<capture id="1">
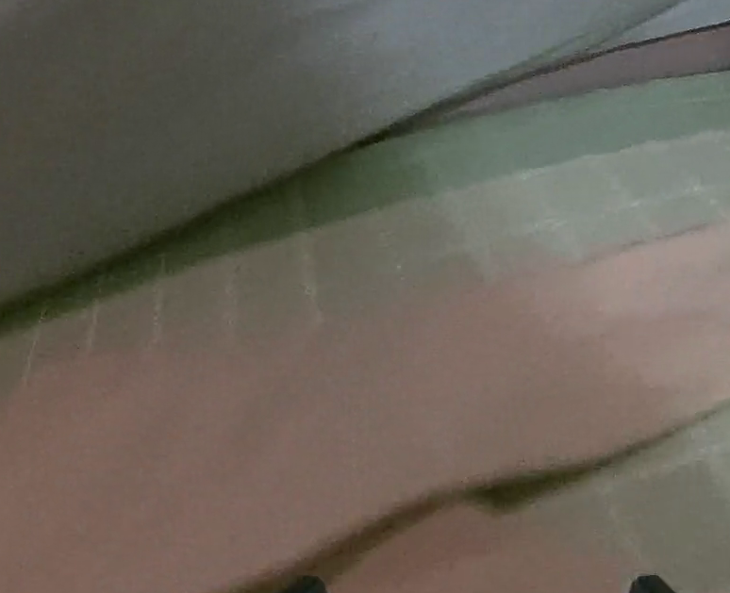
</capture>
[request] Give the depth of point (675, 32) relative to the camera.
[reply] 379 mm.
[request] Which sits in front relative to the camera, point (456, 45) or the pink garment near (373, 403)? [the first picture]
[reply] The pink garment near (373, 403).
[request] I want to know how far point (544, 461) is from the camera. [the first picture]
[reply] 225 mm.
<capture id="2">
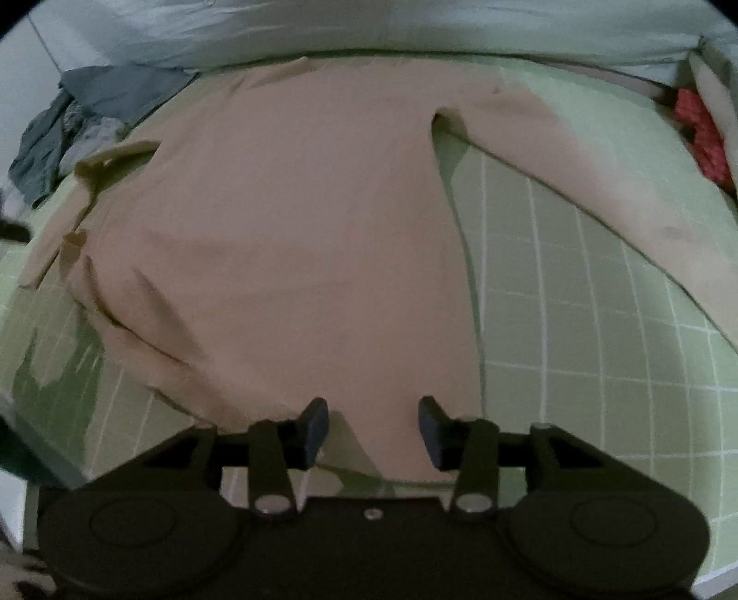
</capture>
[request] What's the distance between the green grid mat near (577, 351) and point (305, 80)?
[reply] 484 mm.
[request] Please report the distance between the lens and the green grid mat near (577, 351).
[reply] 180 mm.
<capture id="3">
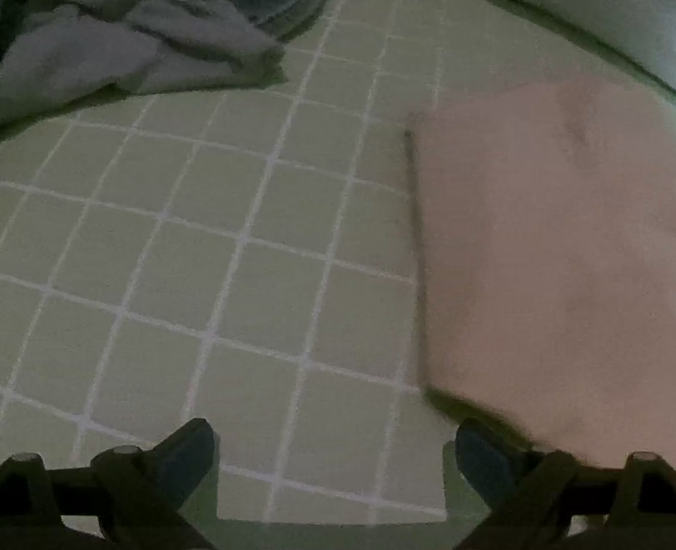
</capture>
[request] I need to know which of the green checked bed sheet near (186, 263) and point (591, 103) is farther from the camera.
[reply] Point (591, 103).
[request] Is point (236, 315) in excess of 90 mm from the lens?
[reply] Yes.
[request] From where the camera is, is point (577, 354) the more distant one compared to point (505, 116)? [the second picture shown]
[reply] No.
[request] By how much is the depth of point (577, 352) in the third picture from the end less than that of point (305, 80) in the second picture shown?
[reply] 141 mm.
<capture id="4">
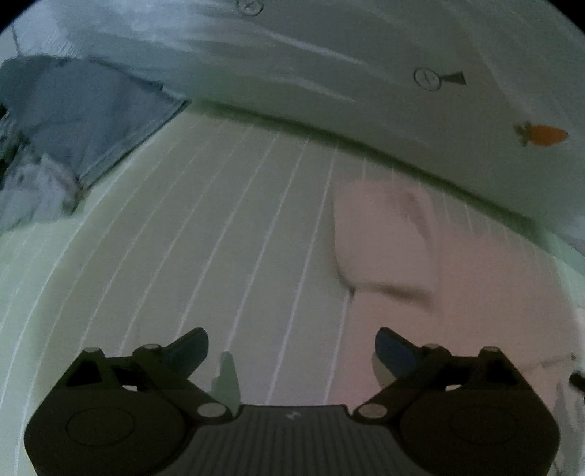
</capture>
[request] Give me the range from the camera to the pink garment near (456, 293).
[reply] 238 mm.
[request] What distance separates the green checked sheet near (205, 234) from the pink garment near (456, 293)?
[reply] 252 mm.
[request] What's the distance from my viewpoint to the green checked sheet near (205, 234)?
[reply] 236 mm.
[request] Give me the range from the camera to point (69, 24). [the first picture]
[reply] 251 mm.
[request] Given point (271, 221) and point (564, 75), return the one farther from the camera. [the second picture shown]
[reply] Point (564, 75).
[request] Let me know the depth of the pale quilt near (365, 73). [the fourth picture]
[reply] 215 mm.
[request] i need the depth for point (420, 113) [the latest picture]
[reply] 232 mm.
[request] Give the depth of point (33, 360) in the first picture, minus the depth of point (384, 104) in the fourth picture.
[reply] 110 mm.
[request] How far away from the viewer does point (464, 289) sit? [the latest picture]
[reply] 242 mm.
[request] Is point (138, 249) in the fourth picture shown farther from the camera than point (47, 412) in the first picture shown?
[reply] No.
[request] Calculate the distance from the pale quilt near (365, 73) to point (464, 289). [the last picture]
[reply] 243 mm.
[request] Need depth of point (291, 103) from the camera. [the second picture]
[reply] 359 mm.
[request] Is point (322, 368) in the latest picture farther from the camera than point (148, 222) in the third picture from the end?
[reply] No.
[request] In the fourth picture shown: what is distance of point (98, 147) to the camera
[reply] 244 mm.
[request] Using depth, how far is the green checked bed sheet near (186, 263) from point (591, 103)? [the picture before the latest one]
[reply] 320 mm.
